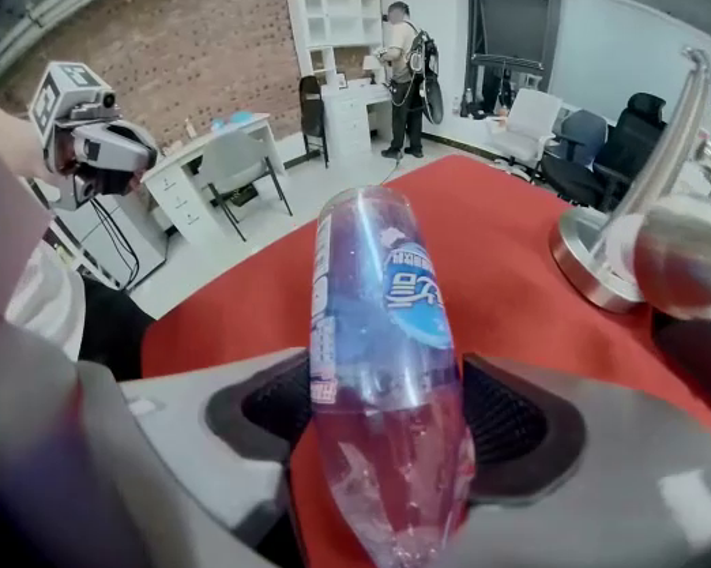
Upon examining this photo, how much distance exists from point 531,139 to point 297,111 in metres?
2.485

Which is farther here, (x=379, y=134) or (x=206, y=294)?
(x=379, y=134)

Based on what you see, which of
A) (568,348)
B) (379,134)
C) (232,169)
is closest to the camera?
(568,348)

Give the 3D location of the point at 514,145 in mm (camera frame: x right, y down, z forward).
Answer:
(1287, -1120, 1140)

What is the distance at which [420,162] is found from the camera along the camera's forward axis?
6.017ft

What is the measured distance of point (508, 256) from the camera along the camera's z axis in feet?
0.587

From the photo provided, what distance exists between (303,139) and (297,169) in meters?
0.387

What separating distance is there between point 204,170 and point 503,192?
155.6 cm

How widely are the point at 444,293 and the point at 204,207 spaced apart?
214.2 cm

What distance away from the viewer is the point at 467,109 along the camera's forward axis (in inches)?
63.00

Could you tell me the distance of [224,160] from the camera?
104.6 cm

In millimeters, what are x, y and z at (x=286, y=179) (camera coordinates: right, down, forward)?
(-792, -1128, 2072)

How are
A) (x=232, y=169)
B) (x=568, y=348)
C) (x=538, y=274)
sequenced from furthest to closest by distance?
(x=232, y=169) > (x=538, y=274) > (x=568, y=348)

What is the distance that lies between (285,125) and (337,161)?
76.6cm

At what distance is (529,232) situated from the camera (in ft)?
0.621

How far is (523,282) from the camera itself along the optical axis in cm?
16.0

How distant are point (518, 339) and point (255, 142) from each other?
156.4 centimetres

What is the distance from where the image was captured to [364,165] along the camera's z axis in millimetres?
1972

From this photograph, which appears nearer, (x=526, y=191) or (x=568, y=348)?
(x=568, y=348)

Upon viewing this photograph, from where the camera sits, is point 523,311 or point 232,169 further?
point 232,169

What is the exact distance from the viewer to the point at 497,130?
130.7 centimetres

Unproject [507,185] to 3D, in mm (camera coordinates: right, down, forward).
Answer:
(235, -149, 243)

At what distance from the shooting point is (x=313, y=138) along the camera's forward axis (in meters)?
2.034
